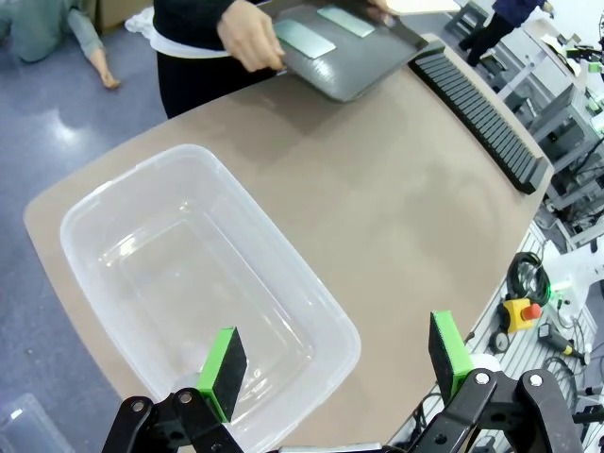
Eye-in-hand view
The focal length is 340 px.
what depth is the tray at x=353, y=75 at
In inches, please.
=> 23.0
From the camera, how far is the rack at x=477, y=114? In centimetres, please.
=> 77.6
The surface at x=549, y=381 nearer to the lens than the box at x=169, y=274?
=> yep
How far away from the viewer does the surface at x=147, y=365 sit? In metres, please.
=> 0.377
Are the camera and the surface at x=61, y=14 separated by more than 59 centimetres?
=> yep
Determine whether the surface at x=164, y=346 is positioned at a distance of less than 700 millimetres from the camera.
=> yep
